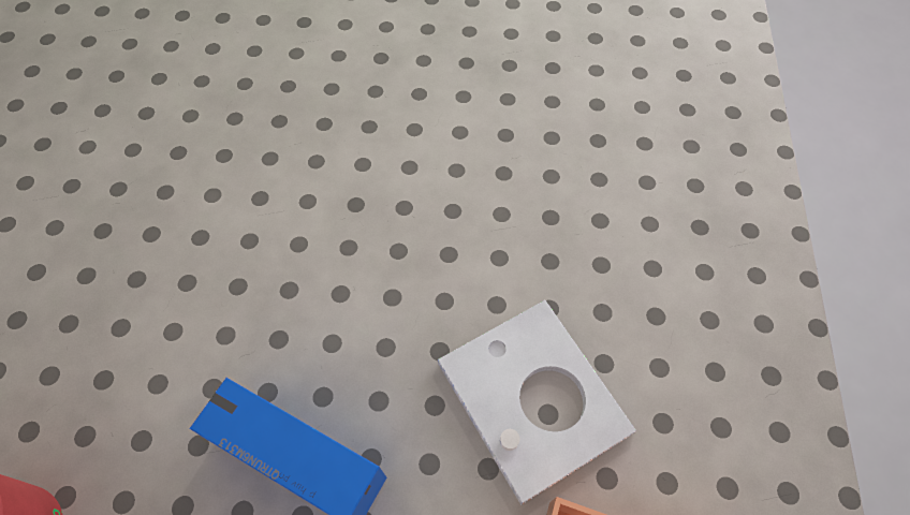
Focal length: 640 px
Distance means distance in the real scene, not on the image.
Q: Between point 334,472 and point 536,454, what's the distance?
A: 12.8 cm
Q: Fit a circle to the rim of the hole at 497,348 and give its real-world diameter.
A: 1.2 cm
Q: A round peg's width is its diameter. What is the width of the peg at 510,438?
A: 1.2 cm
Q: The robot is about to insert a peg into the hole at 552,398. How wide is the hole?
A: 4.4 cm
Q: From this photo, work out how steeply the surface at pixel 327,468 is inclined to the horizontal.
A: 0°
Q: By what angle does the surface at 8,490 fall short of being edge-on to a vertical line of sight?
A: 2°
